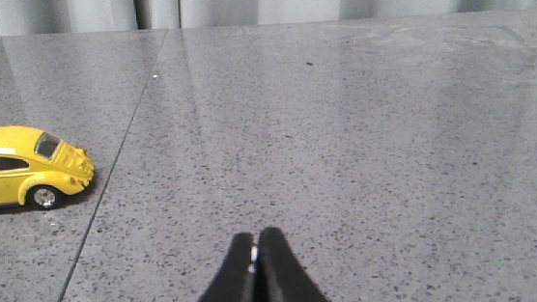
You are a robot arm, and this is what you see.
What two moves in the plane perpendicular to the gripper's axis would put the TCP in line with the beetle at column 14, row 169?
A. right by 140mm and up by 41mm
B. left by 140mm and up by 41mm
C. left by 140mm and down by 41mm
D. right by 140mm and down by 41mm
C
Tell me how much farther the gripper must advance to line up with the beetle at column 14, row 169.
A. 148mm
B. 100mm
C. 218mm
A
